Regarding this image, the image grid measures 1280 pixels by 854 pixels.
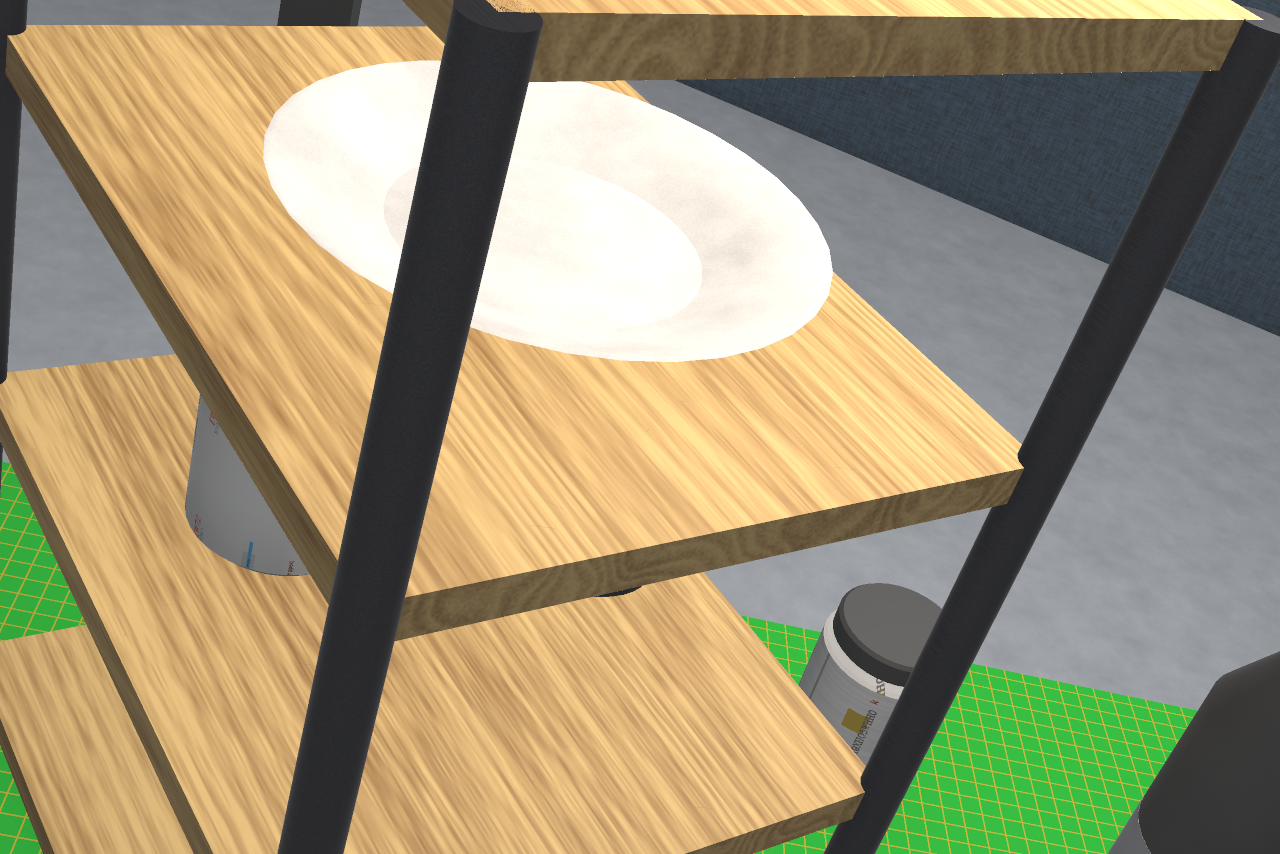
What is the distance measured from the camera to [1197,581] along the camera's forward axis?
245.4cm

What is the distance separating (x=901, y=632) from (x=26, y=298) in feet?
5.530

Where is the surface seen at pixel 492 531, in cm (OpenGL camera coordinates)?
(-4.5, -3.2, -50.5)

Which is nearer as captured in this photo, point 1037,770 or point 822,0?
point 822,0

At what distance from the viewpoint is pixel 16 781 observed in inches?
32.99

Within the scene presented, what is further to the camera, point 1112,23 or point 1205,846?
point 1205,846

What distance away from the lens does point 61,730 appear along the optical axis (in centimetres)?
85.3

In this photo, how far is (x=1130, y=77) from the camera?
3.104m

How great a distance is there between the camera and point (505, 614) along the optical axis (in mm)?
501

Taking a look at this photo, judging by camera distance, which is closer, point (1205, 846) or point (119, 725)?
point (1205, 846)

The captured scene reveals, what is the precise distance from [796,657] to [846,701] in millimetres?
154

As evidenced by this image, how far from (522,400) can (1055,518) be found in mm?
2041

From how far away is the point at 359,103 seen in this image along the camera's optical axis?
0.673 metres

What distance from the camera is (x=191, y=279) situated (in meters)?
0.572

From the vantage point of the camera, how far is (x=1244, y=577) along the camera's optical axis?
2.495 m

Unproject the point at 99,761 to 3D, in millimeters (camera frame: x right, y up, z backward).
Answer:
(-273, -169, -843)

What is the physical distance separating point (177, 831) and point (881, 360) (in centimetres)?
42.8
